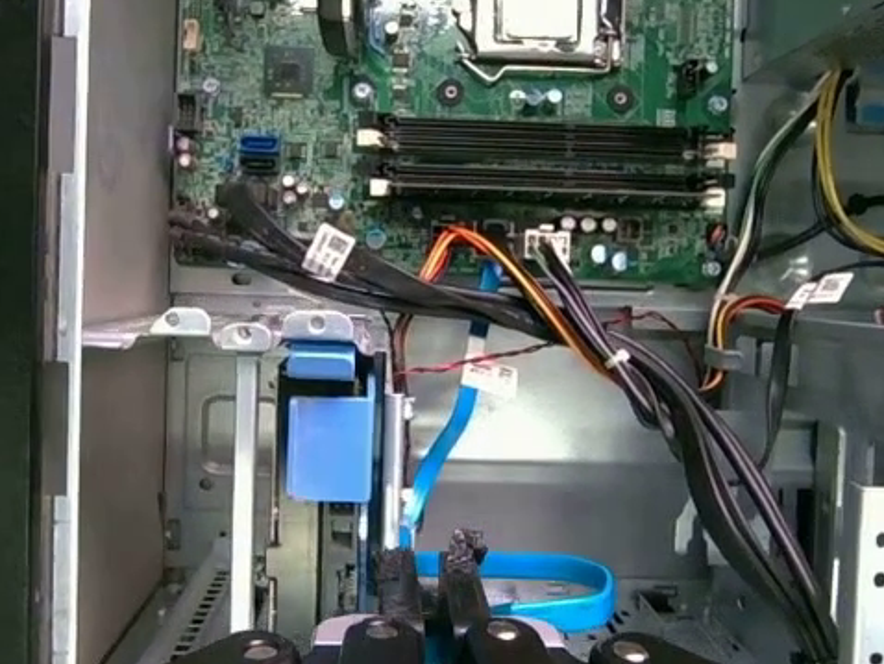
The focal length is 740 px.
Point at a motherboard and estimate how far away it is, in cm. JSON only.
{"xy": [472, 34], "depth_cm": 31.8}
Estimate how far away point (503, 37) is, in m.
0.32
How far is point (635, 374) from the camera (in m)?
0.27
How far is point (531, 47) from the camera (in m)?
0.32
